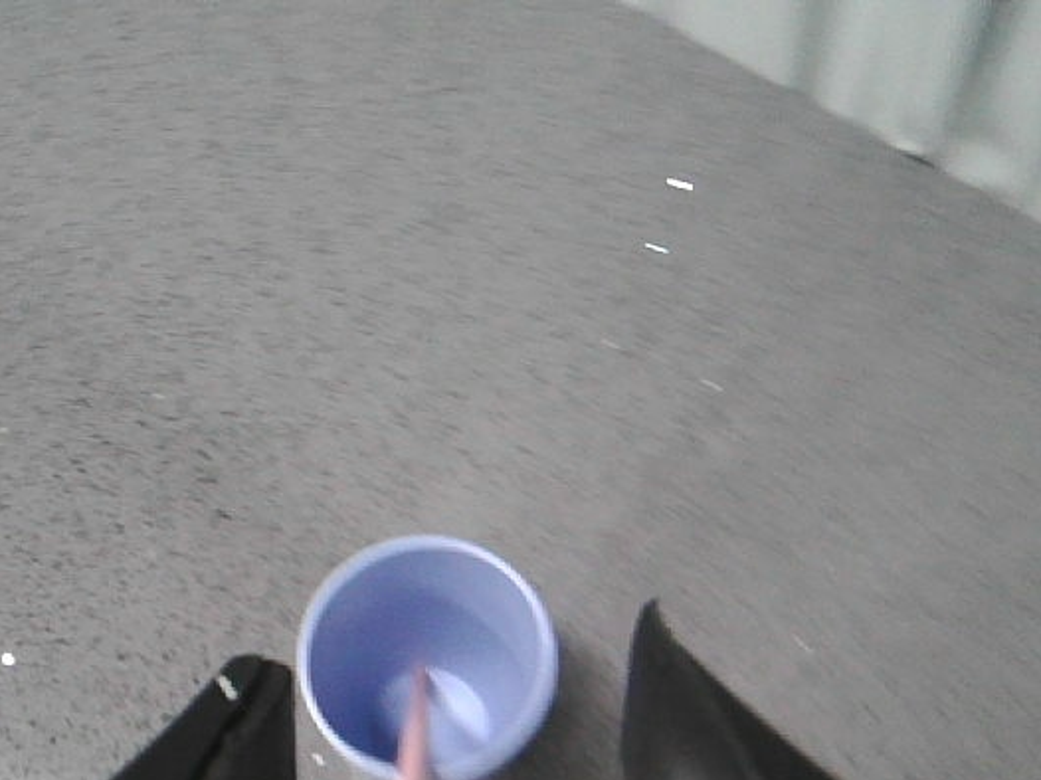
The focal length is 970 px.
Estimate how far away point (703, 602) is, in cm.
42.5
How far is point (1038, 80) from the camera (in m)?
0.472
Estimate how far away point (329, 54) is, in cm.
59.1
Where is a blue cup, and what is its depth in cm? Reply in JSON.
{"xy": [430, 602], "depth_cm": 35.5}
